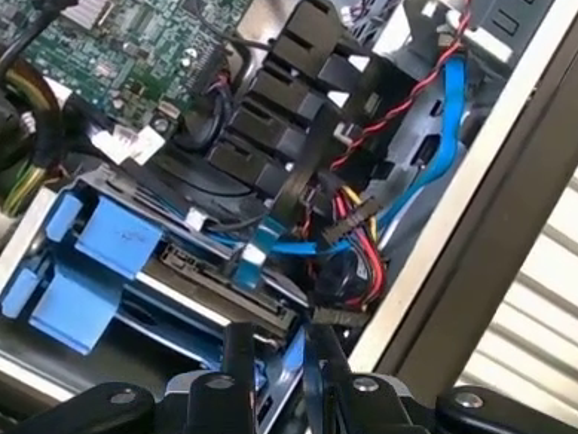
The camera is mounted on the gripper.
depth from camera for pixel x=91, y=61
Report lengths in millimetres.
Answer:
It's about 334 millimetres away.
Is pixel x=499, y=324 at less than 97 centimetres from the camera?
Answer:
yes
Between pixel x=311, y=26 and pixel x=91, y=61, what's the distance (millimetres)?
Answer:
Roughly 138 millimetres.
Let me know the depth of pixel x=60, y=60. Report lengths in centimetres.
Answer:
Close to 33.0 centimetres.
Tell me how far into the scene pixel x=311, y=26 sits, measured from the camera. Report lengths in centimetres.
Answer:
It's about 28.5 centimetres away.
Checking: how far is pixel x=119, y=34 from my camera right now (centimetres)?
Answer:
The depth is 33.6 centimetres.
